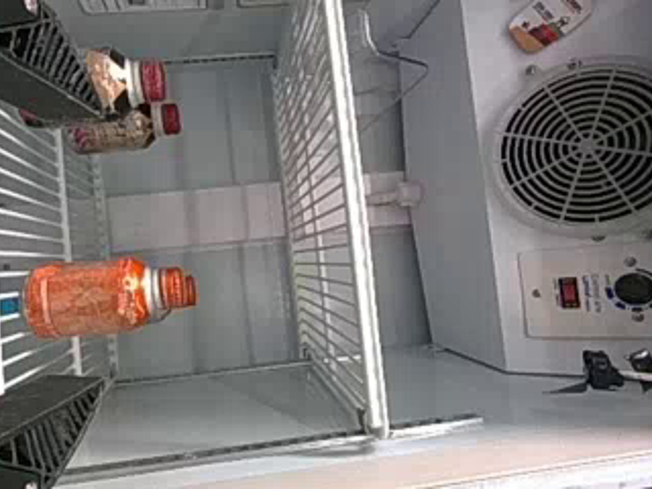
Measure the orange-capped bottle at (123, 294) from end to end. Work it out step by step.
Real size ≈ 14.4 cm
Opposite edges: (23, 303), (195, 289)
Size in the image = √((195 − 23)² + (303 − 289)²) = 173 px
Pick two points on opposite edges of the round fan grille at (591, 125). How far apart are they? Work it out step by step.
Real size ≈ 17.1 cm
Opposite edges: (591, 64), (591, 231)
Size in the image = 231 − 64 = 167 px
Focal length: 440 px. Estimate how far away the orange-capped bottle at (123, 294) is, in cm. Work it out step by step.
Distance = focal length × real size ÷ size in the image = 440 × 14.4 ÷ 173 = 36.6 cm
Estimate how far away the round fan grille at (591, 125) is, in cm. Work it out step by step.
Distance = focal length × real size ÷ size in the image = 440 × 17.1 ÷ 167 = 45.1 cm
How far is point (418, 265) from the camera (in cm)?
70.1
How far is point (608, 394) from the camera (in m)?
0.410
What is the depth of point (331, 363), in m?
0.507
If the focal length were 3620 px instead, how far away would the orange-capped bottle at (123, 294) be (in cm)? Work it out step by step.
Distance = focal length × real size ÷ size in the image = 3620 × 14.4 ÷ 173 = 301.3 cm
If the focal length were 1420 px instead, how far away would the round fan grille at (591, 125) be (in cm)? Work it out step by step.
Distance = focal length × real size ÷ size in the image = 1420 × 17.1 ÷ 167 = 145.4 cm
